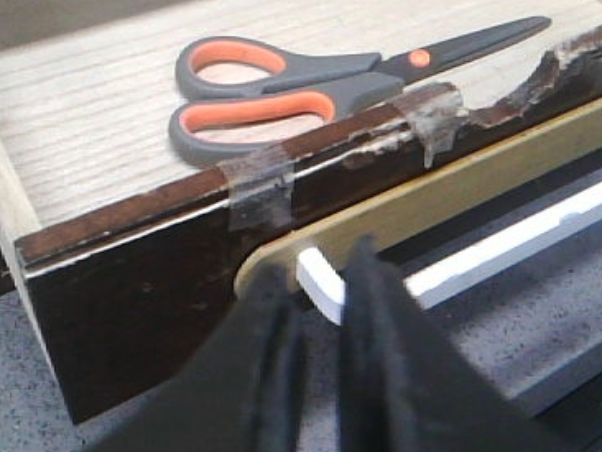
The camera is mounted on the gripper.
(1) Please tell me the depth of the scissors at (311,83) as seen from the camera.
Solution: About 34.2 centimetres
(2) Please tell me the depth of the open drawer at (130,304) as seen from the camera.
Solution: About 22.6 centimetres
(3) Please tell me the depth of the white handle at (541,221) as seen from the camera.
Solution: About 25.7 centimetres
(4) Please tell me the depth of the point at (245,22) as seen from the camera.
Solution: About 38.3 centimetres
